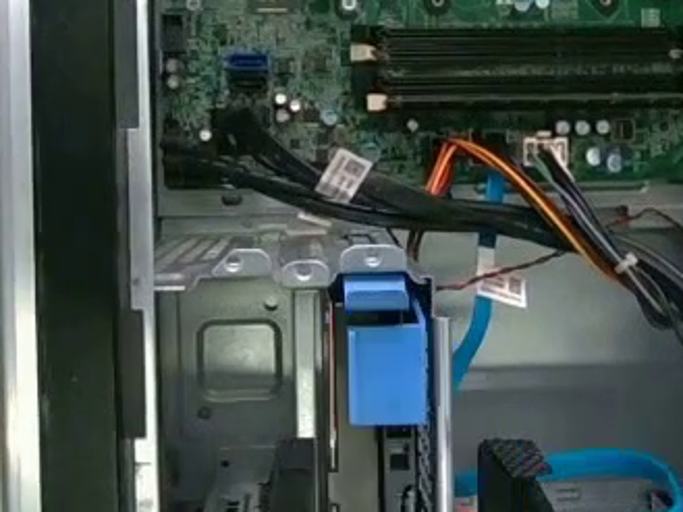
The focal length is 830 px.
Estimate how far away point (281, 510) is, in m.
0.121
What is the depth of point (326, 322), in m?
0.220
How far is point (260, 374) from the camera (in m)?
0.369
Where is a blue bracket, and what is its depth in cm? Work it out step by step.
Location: (383, 314)
Opposite edges: (383, 274), (390, 425)
Size in the image = √((390 − 383)² + (425 − 274)²) = 151 px
Physical size ≈ 4.0 cm
Depth = focal length × physical size / size in the image = 830 × 4.0 / 151 = 22.0 cm
